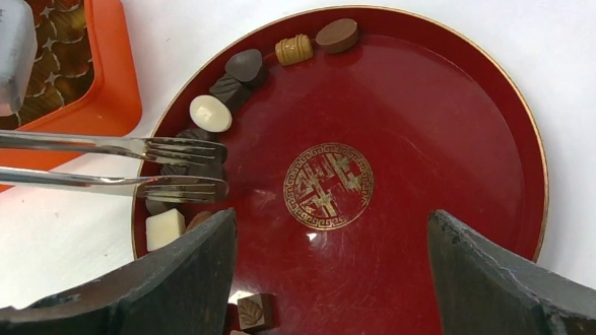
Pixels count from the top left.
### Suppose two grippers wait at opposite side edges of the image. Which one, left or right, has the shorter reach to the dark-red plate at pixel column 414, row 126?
right

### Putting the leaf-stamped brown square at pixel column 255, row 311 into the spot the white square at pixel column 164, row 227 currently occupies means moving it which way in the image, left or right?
left

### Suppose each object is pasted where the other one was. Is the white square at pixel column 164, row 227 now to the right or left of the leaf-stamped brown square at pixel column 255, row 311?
right

